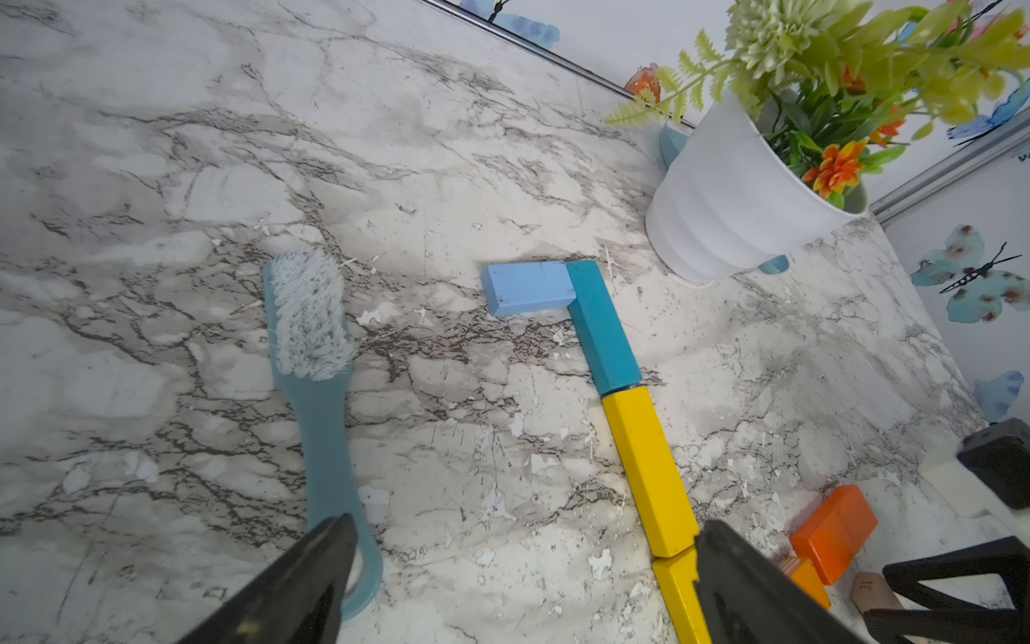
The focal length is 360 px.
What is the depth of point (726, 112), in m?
0.239
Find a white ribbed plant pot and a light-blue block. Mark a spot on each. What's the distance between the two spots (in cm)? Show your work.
White ribbed plant pot: at (731, 213), depth ~ 25.6 cm
Light-blue block: at (527, 287), depth ~ 23.7 cm
Offset across the image ~ 15.4 cm
Depth offset = 25.6 - 23.7 = 1.9 cm
Straight-line distance = sqrt(offset across the image**2 + depth offset**2) = sqrt(15.4**2 + 1.9**2) = 15.5 cm
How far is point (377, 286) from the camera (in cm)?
21.4
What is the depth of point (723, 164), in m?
0.246
